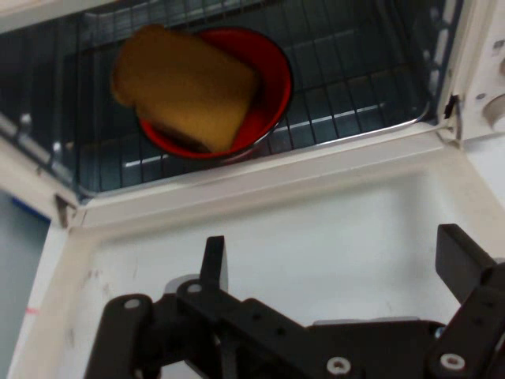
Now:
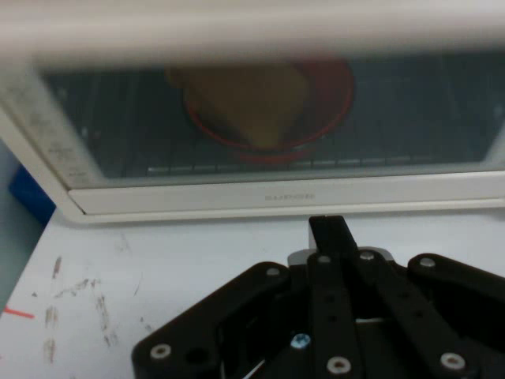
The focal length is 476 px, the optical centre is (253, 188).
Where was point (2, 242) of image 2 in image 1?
[24, 243]
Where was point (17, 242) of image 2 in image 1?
[38, 240]
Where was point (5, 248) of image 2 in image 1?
[27, 248]
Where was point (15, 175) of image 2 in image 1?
hidden
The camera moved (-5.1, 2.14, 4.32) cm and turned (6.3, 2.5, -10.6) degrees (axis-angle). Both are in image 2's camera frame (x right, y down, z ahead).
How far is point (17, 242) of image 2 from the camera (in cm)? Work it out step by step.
Same point in image 1: (38, 240)
Lens distortion: small
Corrected for the turn = (38, 240) rotated by (-6.3, -2.5, 10.6) degrees = (-2, 251)
Parallax in x = -2 − 17 = -19 px
Pixels from centre = -2 − 253 = -255 px
Depth = (focal length × move right − pixels from centre × move ahead) / parallax = (476 × (-5.1) − (-255) × 4.32) / (-19) = (-2427.6 − (-1101.6)) / (-19) = -1326 / (-19) = 69.8 cm
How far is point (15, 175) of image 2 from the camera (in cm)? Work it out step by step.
Same point in image 1: hidden, so can't triangulate
Depth ≈ 68.2 cm
